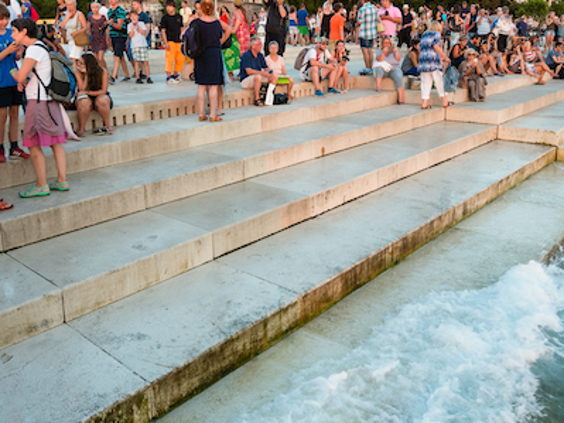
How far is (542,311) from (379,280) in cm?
140

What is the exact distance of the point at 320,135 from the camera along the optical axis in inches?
324

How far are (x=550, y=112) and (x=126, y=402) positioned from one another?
11736mm

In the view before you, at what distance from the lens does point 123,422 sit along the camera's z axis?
10.5 feet

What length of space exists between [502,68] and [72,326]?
1492 cm

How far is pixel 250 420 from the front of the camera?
3.43 m

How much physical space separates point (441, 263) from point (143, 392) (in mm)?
3438

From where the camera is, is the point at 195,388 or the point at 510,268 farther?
the point at 510,268

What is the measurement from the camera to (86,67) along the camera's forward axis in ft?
21.3

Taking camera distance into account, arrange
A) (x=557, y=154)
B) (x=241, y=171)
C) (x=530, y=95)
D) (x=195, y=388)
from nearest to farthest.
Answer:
(x=195, y=388) < (x=241, y=171) < (x=557, y=154) < (x=530, y=95)

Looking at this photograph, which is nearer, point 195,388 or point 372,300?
point 195,388

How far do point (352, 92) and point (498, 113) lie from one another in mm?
2979

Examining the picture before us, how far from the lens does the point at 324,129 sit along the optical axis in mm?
8691

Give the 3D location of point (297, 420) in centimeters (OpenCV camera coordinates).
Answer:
(9, 125, 345)

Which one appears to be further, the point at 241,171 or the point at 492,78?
the point at 492,78

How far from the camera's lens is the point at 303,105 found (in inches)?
384

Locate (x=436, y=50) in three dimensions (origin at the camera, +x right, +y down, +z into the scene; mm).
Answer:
(2961, -3128, 10091)

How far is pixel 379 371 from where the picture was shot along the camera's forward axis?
12.9 ft

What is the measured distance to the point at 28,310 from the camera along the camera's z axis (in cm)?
367

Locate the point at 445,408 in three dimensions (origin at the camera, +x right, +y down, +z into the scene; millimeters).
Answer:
(1052, 1245, 3685)

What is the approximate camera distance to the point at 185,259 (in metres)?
4.72

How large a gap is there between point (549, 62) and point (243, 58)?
1155 centimetres

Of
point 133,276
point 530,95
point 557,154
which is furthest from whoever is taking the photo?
point 530,95
